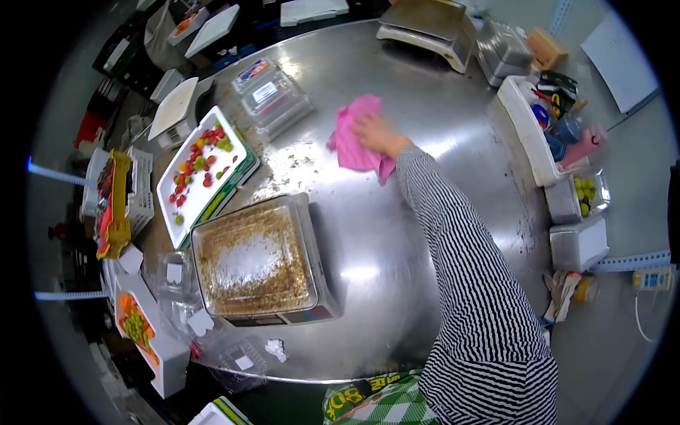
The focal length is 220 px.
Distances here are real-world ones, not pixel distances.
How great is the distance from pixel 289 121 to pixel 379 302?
1.826ft

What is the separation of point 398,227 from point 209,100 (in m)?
0.93

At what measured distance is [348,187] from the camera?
1.761 ft

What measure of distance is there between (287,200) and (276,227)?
0.06 meters

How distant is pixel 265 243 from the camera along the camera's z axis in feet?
1.42

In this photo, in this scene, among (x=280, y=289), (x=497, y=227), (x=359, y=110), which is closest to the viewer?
(x=280, y=289)

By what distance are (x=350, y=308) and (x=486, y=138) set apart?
1.931 ft

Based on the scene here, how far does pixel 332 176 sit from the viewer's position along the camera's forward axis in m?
0.55

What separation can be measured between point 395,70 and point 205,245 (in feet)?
2.48

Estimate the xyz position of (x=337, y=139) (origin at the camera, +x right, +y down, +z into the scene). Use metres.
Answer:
(-0.043, -0.190, 0.520)

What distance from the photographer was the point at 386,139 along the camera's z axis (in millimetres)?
452

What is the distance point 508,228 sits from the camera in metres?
0.47

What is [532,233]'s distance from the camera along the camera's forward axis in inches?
18.12

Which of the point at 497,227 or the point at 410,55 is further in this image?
the point at 410,55

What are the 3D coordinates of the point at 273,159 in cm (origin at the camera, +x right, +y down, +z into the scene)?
(-23.4, -16.0, 57.8)

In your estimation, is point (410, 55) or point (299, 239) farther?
point (410, 55)

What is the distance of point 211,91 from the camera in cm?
70.5

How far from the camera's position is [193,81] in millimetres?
551

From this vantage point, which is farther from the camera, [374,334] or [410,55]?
[410,55]

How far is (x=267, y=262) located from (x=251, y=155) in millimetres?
292

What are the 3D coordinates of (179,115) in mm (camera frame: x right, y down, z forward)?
(-652, -370, 544)

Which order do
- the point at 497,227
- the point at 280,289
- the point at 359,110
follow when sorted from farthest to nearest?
the point at 359,110, the point at 497,227, the point at 280,289

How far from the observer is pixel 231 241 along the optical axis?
447 millimetres
